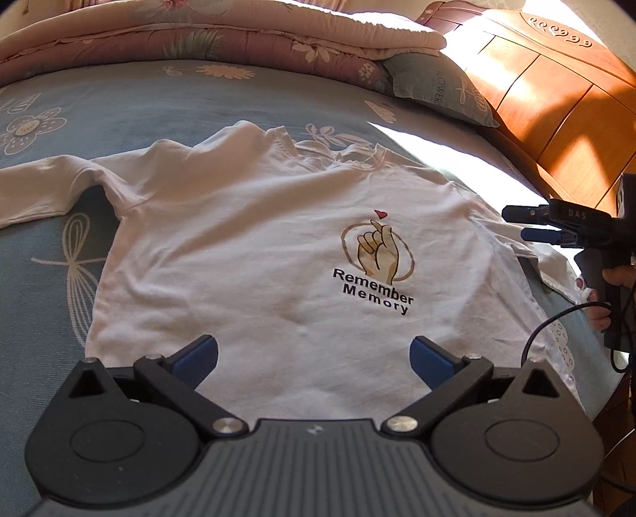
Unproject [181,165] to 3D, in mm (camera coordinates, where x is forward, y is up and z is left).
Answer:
(252, 99, 127)

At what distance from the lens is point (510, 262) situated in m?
0.344

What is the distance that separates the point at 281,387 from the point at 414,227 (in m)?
0.240

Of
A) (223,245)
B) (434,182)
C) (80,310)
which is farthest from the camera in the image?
(434,182)

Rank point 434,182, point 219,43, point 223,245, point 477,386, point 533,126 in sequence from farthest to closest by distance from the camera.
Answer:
point 533,126, point 219,43, point 434,182, point 223,245, point 477,386

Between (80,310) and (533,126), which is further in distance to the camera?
(533,126)

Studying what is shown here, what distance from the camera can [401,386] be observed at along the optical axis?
19.2 centimetres

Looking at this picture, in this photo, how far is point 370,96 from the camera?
72.9 cm

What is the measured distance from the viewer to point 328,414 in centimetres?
16.9

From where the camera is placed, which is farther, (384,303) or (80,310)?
(384,303)

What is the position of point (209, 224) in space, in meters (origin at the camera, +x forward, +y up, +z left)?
(0.242, 0.038, 0.090)

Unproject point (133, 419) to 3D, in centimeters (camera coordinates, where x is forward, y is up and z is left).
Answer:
(5.5, -3.6, 4.4)

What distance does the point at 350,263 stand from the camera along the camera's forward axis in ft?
0.860

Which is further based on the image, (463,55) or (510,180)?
(463,55)

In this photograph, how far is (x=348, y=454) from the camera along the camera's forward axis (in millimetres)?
52

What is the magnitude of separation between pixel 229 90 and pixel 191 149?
1.084 feet

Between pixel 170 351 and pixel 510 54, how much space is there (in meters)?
1.354

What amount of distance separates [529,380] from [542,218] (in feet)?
0.688

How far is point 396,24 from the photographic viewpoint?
712 millimetres

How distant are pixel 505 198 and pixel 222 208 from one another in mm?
579

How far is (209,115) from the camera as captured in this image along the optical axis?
39.3cm

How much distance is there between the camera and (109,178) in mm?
199

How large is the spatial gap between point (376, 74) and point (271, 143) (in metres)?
0.661
